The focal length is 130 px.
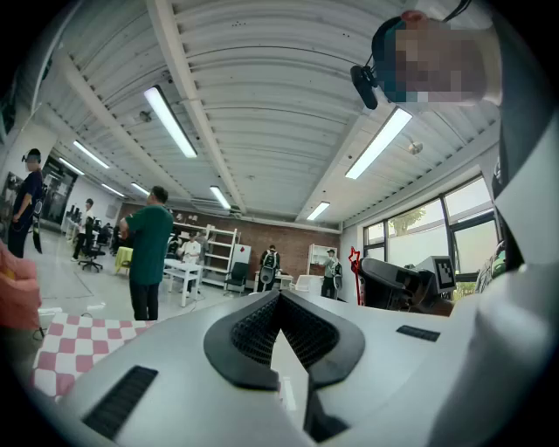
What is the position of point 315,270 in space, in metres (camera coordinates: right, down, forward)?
(1.240, 1.563, 4.244)

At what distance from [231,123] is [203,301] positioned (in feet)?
11.136

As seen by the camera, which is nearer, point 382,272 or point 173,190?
point 382,272

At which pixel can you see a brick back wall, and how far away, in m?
[293,240], 4.640 m

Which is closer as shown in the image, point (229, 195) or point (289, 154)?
point (289, 154)

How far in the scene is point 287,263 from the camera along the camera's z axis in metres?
4.429

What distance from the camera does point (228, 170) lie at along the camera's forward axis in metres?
2.657

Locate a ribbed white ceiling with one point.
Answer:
(263,88)

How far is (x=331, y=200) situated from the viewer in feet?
10.856

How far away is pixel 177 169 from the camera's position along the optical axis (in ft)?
8.935

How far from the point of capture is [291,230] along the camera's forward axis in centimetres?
472.5

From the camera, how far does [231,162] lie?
2432 mm

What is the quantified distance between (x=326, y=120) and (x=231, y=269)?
165.42 inches

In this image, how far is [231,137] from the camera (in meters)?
1.813

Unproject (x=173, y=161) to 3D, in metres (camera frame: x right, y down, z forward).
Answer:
(-2.417, -1.448, 2.378)

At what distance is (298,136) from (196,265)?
311.0 cm

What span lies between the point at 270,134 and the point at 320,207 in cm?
190.4

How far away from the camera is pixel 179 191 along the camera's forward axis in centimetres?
359.9
